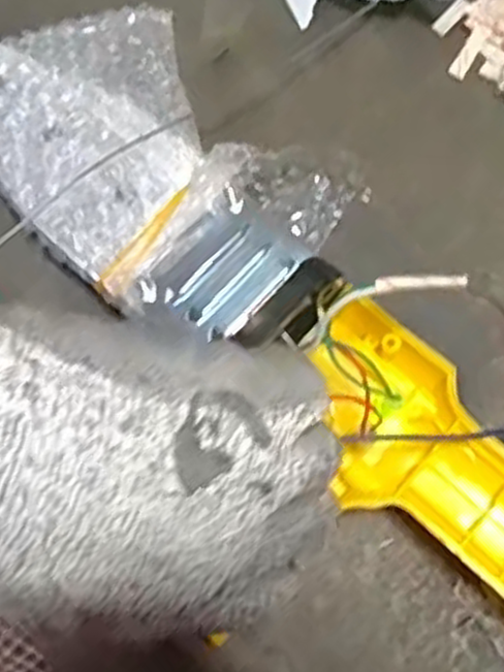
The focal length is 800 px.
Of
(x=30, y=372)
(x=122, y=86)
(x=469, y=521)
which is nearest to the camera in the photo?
(x=30, y=372)

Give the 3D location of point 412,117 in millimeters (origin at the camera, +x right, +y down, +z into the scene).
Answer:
(69, -93, 334)

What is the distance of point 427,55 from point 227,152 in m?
0.113

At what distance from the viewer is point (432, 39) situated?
13.43 inches

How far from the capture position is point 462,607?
0.925ft

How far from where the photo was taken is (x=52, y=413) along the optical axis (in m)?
0.168

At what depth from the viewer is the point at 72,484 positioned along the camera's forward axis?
0.571 ft

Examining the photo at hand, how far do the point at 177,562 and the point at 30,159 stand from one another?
179 mm

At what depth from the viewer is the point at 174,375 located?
0.178 meters

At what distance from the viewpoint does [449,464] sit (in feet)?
0.897

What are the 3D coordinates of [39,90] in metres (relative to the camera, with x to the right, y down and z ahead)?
(-0.082, -0.095, 0.311)

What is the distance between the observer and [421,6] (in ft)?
1.119

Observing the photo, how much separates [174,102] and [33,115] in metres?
0.053

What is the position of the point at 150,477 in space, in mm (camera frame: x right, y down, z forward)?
(-22, 31, 179)

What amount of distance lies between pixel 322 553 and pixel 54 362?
154 millimetres

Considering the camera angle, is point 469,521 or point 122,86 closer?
point 469,521

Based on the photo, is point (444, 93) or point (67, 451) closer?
point (67, 451)

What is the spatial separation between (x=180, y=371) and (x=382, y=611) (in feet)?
0.491

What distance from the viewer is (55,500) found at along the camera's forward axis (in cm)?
17.4

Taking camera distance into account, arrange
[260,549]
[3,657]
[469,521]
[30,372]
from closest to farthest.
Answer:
[30,372] → [260,549] → [469,521] → [3,657]

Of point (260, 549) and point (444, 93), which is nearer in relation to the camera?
point (260, 549)

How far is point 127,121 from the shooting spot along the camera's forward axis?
0.304 metres

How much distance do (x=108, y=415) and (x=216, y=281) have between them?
11.7 centimetres
